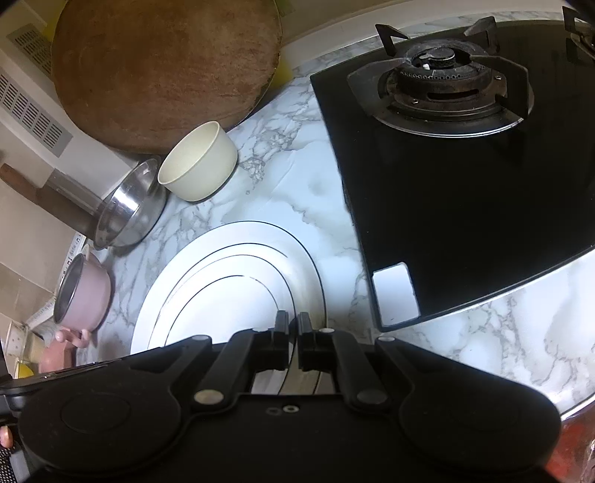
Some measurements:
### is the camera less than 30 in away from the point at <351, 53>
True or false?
true

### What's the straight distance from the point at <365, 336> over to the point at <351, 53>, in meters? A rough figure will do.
0.46 m

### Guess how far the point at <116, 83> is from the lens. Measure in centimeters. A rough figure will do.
30 cm

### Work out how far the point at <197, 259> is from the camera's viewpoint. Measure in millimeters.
245 mm

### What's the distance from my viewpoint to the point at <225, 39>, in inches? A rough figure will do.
12 in

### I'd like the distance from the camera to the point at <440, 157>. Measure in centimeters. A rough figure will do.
20 cm

